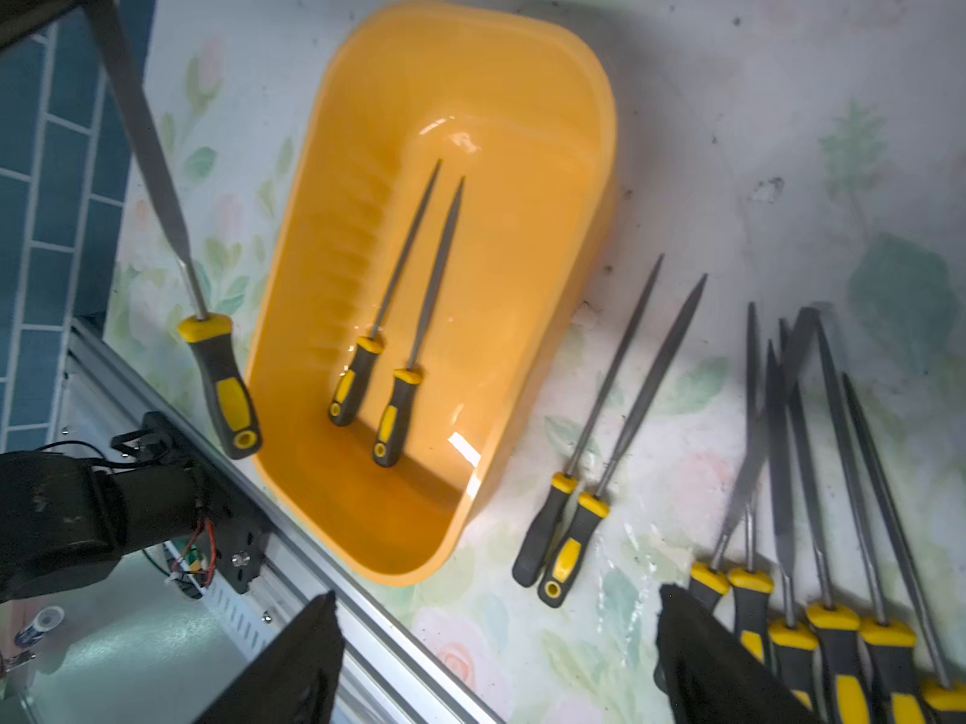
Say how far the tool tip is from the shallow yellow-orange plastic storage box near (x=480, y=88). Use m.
0.244
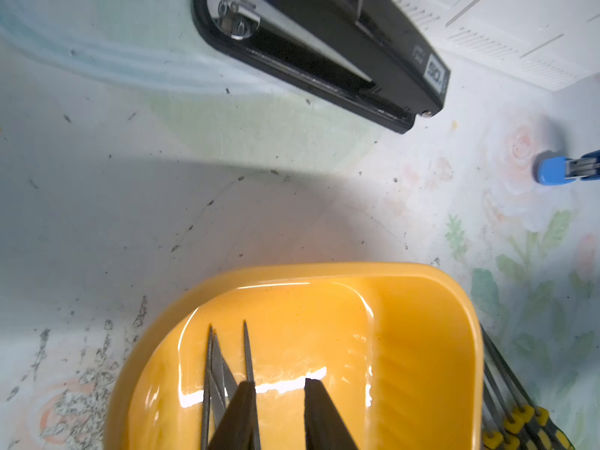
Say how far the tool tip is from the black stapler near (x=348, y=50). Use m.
0.146
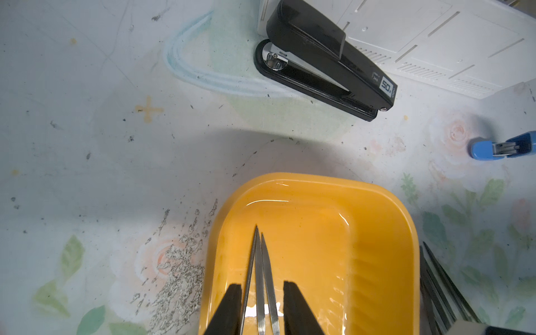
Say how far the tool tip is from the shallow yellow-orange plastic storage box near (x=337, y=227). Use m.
0.137
